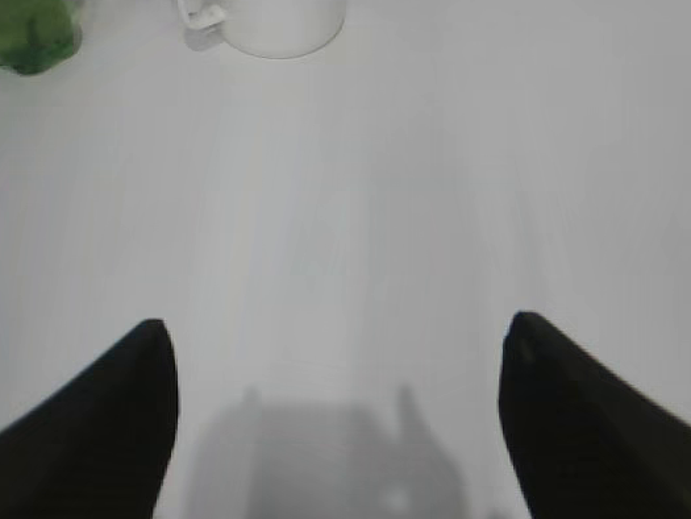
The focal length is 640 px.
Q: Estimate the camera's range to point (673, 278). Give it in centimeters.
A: 31.5 cm.
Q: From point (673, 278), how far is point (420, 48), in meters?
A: 0.203 m.
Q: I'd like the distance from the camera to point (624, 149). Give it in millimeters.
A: 358 mm.
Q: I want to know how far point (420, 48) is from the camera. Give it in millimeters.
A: 406 mm.
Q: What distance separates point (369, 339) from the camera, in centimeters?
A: 30.0 cm.
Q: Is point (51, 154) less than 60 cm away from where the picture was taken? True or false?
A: True.
